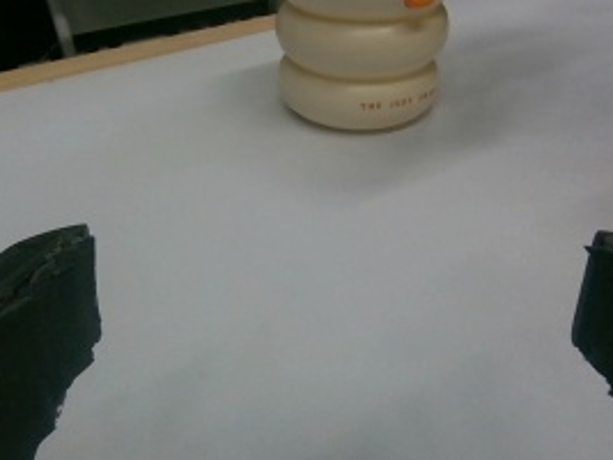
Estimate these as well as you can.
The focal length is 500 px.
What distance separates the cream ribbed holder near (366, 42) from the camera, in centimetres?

26.5

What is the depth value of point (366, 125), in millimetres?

292

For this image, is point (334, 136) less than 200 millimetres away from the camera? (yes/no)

No.

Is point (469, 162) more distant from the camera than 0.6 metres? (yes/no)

No.

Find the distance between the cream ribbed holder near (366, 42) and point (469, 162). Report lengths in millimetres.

86

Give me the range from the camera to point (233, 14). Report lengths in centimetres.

178.2

